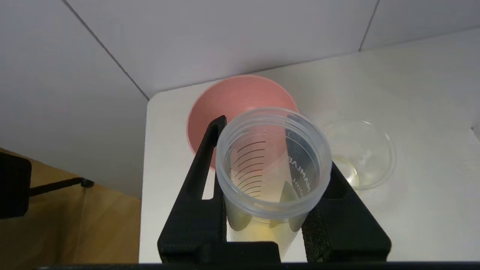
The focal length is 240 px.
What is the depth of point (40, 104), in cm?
43.2
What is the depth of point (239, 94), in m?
0.37
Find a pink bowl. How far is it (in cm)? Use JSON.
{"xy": [244, 93], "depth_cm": 36.8}
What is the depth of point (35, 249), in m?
1.18
